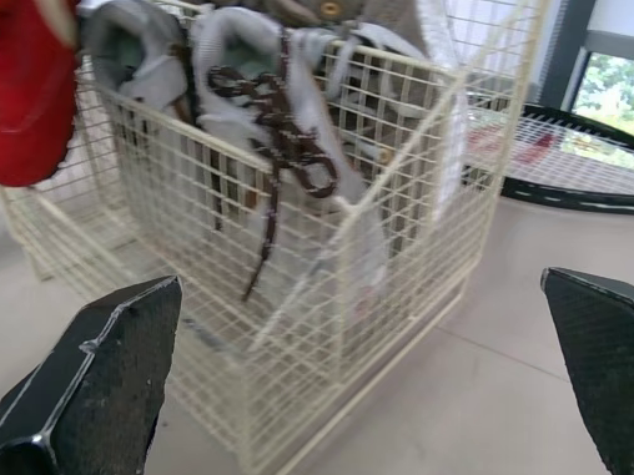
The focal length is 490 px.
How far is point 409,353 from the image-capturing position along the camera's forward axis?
0.29 m

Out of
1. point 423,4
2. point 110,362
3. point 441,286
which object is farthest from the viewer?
point 441,286

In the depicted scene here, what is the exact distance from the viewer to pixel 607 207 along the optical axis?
441 millimetres

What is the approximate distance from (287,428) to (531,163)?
0.41 metres

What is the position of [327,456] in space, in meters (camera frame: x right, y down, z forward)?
(0.005, 0.108, 0.237)

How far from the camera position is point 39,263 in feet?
1.15

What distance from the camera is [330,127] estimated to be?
20.4 centimetres

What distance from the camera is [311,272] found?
0.20 m

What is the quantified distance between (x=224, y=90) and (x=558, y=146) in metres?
0.48

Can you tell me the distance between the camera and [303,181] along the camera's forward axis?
191 millimetres

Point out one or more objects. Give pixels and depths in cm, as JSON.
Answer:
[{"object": "racket", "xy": [595, 172], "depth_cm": 50.7}]

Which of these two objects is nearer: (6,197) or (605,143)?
(6,197)

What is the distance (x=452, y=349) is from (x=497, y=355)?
1.04 inches

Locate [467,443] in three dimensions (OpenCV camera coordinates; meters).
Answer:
(0.076, 0.104, 0.242)

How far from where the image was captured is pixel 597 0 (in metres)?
0.69

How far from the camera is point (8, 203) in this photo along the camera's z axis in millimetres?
337

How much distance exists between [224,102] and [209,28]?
0.04 meters

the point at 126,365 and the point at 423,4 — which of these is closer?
the point at 126,365
